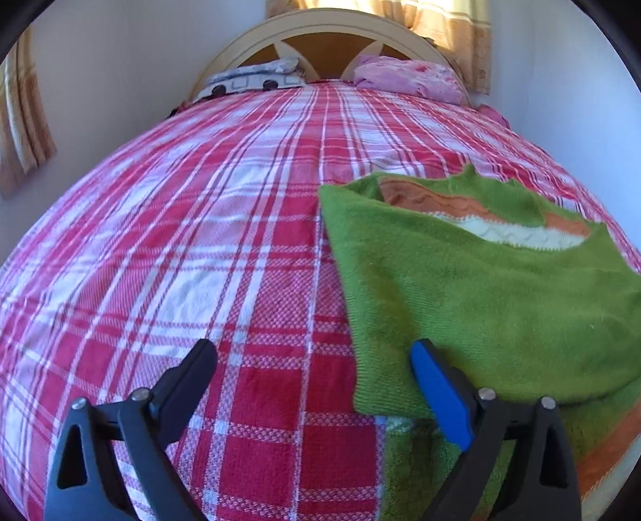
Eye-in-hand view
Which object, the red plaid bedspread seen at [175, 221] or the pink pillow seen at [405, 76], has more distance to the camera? The pink pillow sits farther back.
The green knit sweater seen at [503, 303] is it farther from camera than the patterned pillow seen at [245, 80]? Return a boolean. False
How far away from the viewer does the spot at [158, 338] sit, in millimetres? The depth is 118 mm.
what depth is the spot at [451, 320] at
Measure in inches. Roughly 4.7 in.
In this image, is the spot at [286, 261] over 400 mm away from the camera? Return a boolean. False
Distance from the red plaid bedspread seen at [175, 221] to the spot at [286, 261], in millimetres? I'd say 123 mm.
